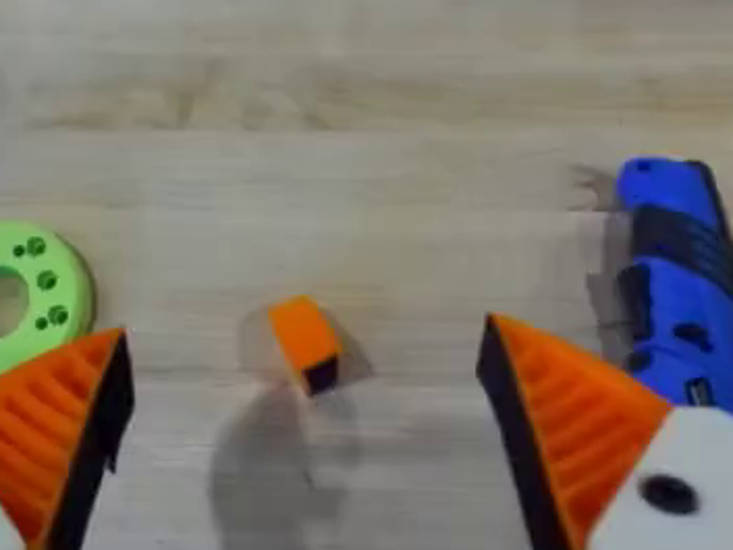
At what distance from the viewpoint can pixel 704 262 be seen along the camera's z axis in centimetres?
35.8

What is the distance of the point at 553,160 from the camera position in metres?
0.408

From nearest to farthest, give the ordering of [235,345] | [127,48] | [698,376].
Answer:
1. [698,376]
2. [235,345]
3. [127,48]

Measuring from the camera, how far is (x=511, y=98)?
416mm

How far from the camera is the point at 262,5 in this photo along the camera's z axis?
0.426 meters

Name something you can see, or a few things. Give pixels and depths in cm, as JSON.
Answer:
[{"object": "blue pen-shaped screwdriver", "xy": [680, 308], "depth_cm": 35.3}]

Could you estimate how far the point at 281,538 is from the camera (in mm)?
355

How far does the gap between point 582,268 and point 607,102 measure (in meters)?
0.094

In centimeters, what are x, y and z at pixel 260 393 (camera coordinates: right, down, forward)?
(-5.3, 5.8, 37.2)

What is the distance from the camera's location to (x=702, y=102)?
419 mm

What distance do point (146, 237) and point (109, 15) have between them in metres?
0.136

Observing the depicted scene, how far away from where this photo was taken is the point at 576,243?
0.397 m

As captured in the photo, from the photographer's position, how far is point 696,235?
1.184 ft

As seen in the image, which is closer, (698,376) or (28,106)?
(698,376)

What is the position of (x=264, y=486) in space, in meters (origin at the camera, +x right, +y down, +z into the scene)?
(-0.049, 0.102, 0.361)

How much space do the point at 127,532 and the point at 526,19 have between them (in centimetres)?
34.0

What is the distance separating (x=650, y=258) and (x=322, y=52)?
0.200 meters
